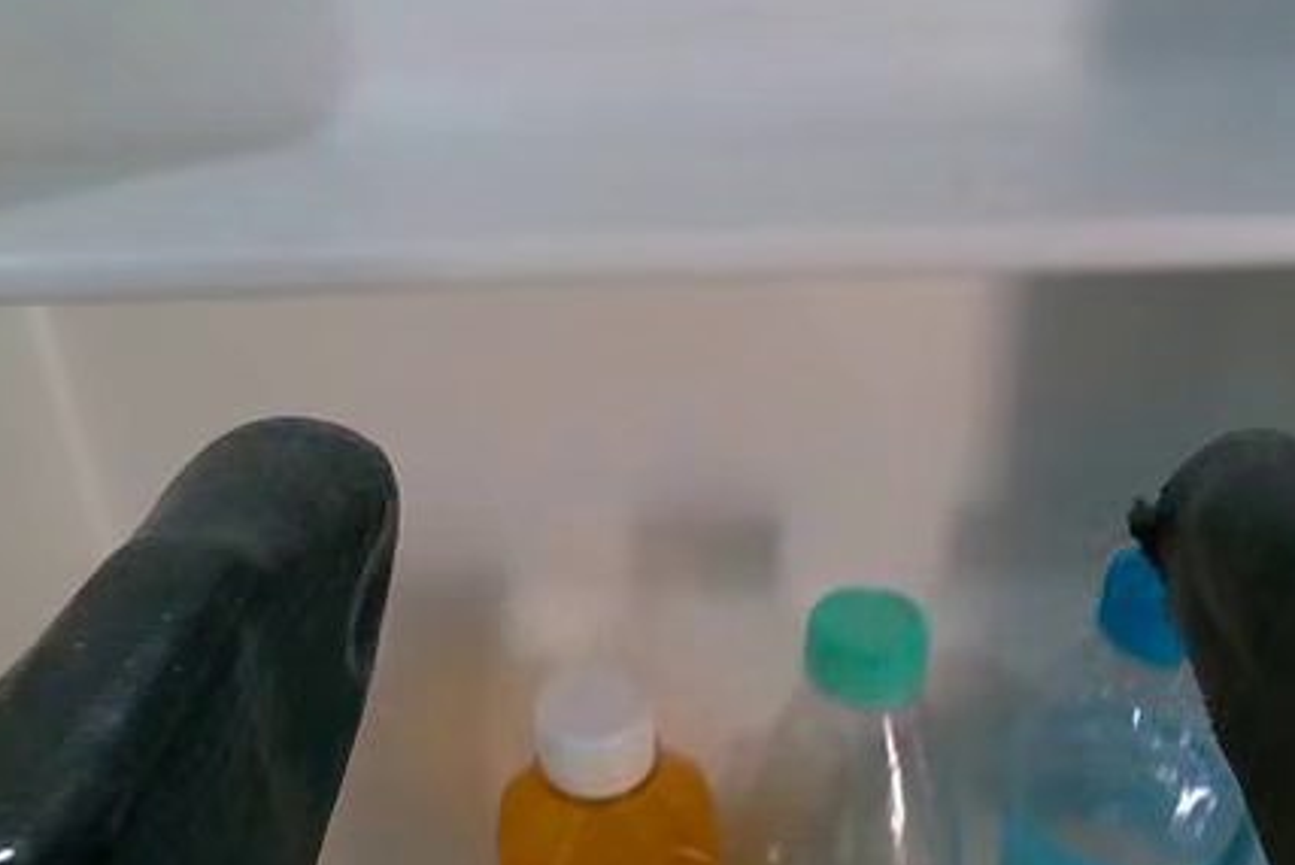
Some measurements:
1. Which way, left or right in the camera view, would the blue-capped bottle at x=1123, y=824 need to slide to close the horizontal gap with the orange-filled bottle at x=611, y=845?
left
2. If you flipped this picture across its horizontal axis, on which side of the blue-capped bottle at x=1123, y=824 would the white cap at x=589, y=723 be: left or right?
left
